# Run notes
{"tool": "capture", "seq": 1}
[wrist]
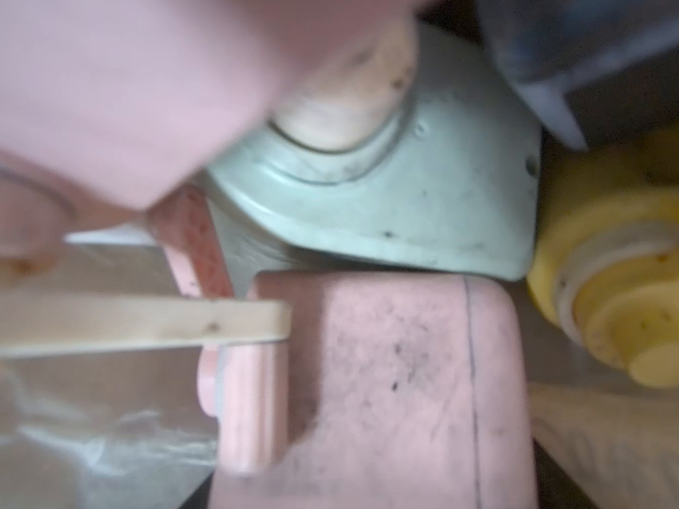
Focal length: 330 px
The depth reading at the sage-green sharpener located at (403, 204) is 7cm.
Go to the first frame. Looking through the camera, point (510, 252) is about 7cm away.
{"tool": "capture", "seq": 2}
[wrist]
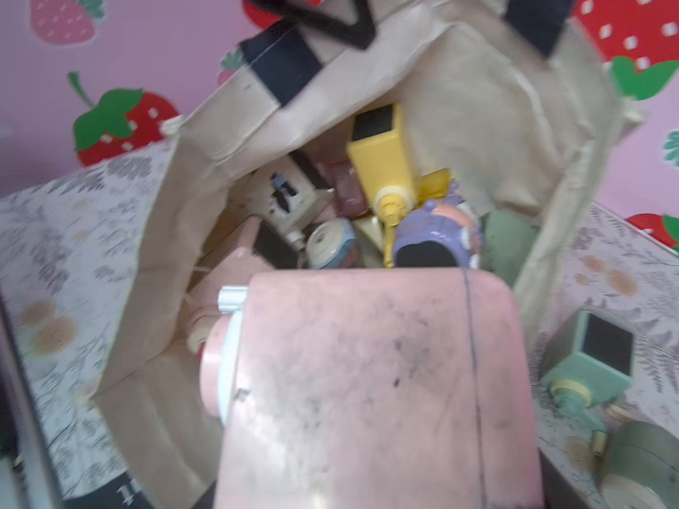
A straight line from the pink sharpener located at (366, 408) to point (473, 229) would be 22cm long.
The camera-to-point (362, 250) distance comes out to 31cm.
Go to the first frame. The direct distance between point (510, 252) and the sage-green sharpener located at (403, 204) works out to 3cm.
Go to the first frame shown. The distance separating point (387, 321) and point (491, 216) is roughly 3cm.
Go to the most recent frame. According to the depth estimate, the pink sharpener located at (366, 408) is 6cm from the camera.
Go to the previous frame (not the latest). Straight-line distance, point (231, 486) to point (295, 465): 1cm.
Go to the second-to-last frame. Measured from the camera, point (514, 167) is 8cm away.
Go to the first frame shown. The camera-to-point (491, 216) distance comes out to 7cm.
